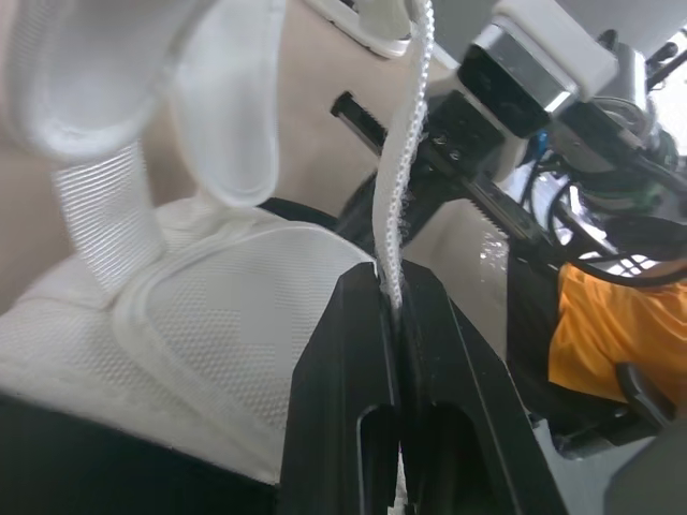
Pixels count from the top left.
Taking point (x=136, y=387) as the reference, point (x=451, y=94) is farther away by 9.4 cm.
Relative to the camera, the white strap at (x=407, y=150) sits at a depth of 7.7 cm.
Relative to the camera, point (x=649, y=195) sits at a depth of 26.6 cm.
distance from the white strap at (x=407, y=150) to point (x=654, y=303) is roughly 99.5 cm
The offset in depth of point (x=654, y=303) relative to point (x=261, y=386) is 76.5 cm.
Straight-line distance, point (x=594, y=203) to point (x=261, y=386): 27.4 cm.
Relative to point (x=384, y=302), point (x=594, y=203) is further back by 20.7 cm.
